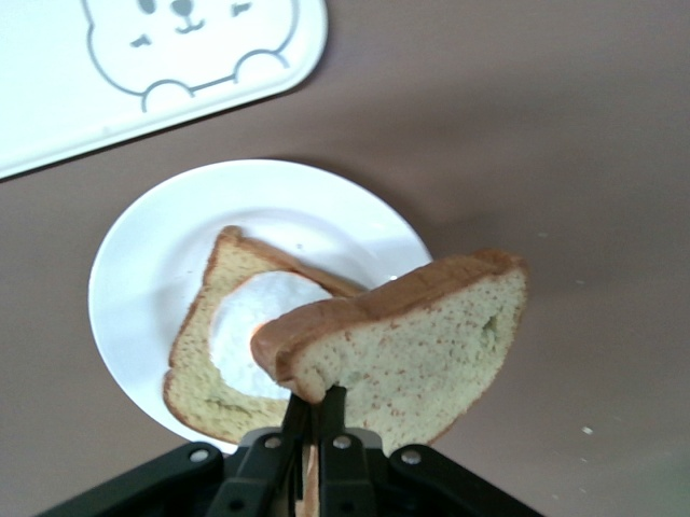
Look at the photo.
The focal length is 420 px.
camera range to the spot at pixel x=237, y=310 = 262 mm
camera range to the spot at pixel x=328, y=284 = 273 mm
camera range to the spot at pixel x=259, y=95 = 235 mm
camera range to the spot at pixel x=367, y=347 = 154 mm
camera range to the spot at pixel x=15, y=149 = 247 mm
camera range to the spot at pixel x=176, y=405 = 286 mm
